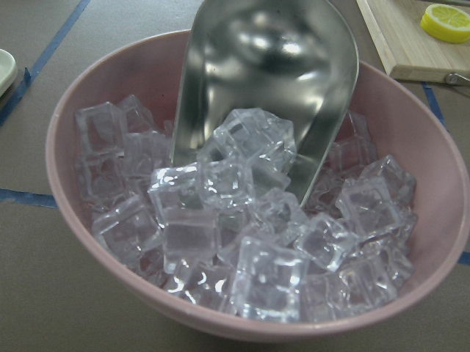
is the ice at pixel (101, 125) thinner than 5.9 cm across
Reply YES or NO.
YES
